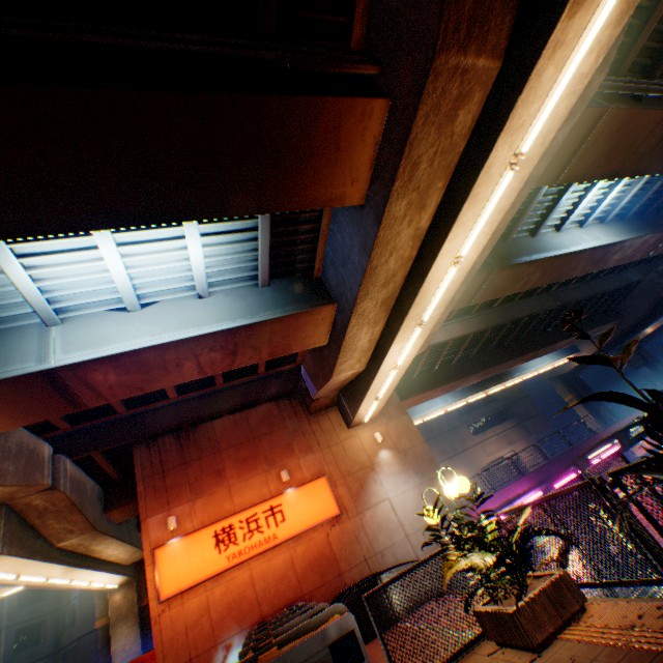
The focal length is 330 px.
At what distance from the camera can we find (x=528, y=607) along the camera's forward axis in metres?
4.11

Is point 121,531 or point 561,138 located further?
point 121,531

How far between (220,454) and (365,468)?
6.36 metres

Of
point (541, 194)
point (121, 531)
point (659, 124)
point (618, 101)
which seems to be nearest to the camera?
point (618, 101)

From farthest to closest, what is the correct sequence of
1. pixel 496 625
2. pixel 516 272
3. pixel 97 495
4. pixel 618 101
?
1. pixel 97 495
2. pixel 516 272
3. pixel 618 101
4. pixel 496 625

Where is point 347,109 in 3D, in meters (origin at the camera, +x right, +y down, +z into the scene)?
(0.28, -3.91, 5.83)

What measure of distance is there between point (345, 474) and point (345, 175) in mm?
12202

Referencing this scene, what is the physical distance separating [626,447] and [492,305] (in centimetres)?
898

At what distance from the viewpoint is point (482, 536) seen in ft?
15.4

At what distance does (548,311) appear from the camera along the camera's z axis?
83.7 feet

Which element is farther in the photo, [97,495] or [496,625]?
[97,495]

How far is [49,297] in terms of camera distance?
776 cm

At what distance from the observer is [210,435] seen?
14.6 metres

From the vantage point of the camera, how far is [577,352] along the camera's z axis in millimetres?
35156

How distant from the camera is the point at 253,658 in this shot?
5.14 metres

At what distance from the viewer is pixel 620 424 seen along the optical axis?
2400cm

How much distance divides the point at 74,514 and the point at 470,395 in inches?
1087

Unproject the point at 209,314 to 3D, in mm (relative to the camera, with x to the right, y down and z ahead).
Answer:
(-3348, -470, 9117)

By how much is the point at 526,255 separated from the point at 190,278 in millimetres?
12913

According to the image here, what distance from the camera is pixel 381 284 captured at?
8.88m

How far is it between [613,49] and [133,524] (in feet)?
86.0

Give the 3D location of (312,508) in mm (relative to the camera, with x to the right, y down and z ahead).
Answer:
(-769, 7089, 13305)

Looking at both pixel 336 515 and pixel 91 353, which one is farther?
pixel 336 515
